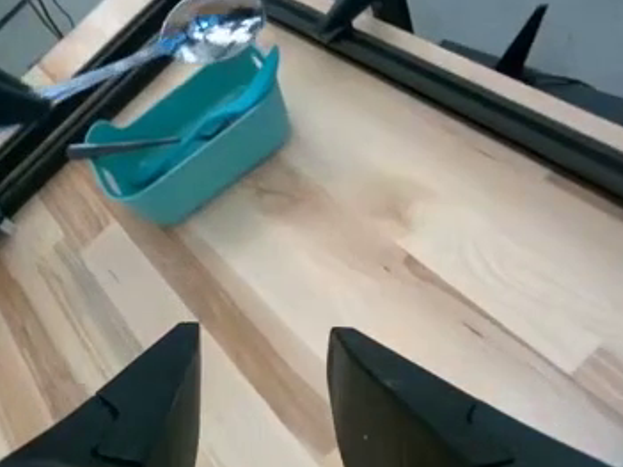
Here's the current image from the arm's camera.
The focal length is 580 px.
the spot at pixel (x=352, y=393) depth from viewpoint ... 90 mm.
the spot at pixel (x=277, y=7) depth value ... 524 mm.
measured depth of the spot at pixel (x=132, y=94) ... 552 mm.
